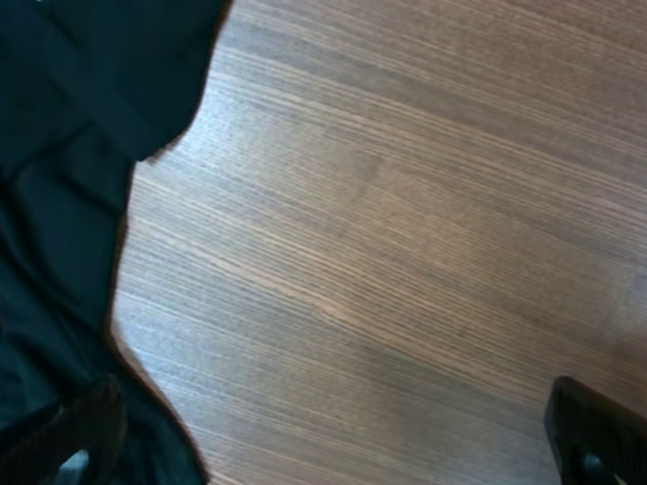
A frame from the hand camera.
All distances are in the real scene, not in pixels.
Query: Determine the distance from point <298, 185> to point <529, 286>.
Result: 14.7 centimetres
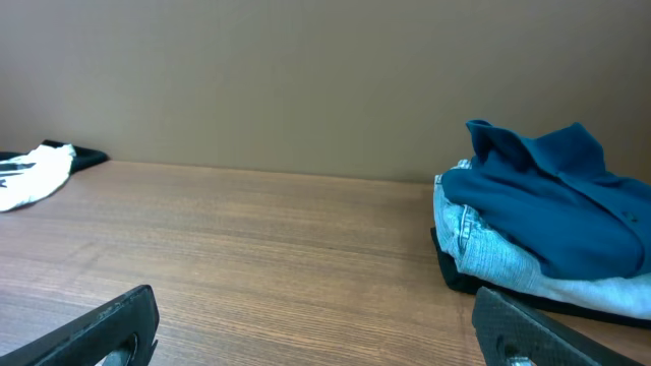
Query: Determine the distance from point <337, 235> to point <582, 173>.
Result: 31.8 centimetres
